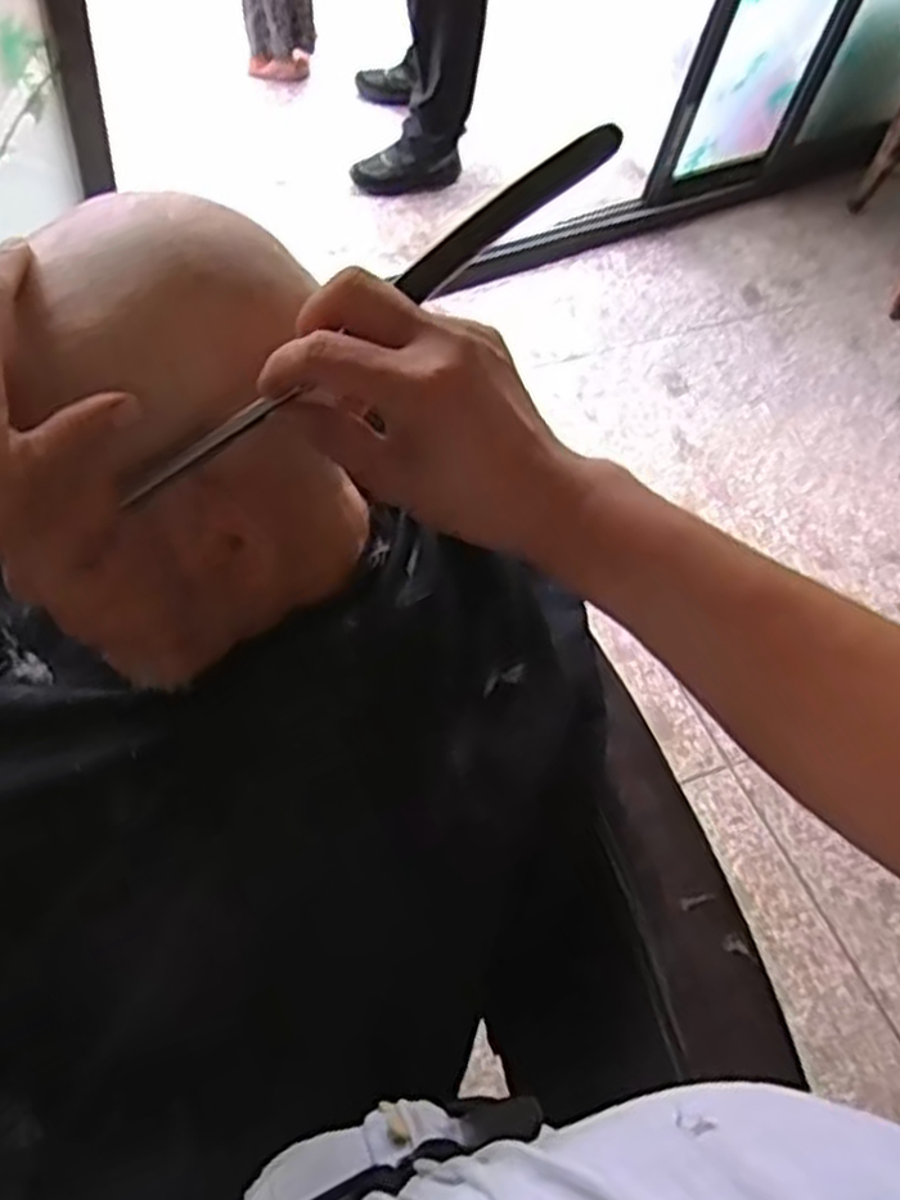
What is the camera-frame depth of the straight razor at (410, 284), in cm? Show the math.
Edge pixels: (129, 507), (618, 125)
Real size parallel to the image plane ~ 23.9 cm
Size in the image = sqrt((618 - 129)**2 + (507 - 125)**2) = 621 px
Focal length ~ 930 px
Depth = focal length * real size / size in the image = 930 * 23.9 / 621 = 35.8 cm
